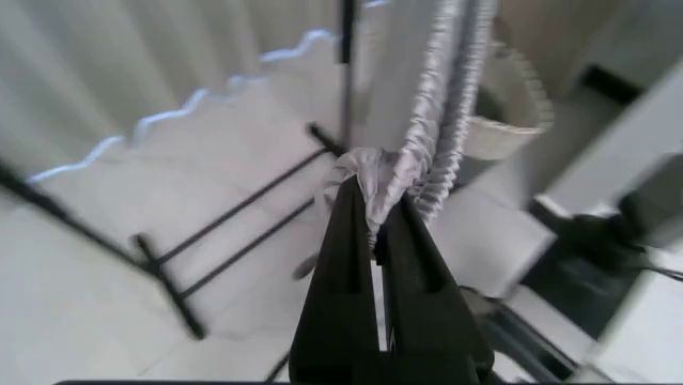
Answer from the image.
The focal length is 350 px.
**Question:** Can you tell how far the spot at pixel column 546, row 144 is from the camera?
[A] 75.4 inches
[B] 52.7 inches
**Answer:** B

**Question:** What's the straight distance from the spot at pixel column 110, row 154 over to the spot at pixel column 96, row 320?
[A] 3.9 inches
[B] 7.2 inches
[C] 13.1 inches
[D] 23.9 inches
**Answer:** D

**Question:** is the spot at pixel column 110, row 154 closer than 23 inches to the camera
[A] Yes
[B] No
**Answer:** B

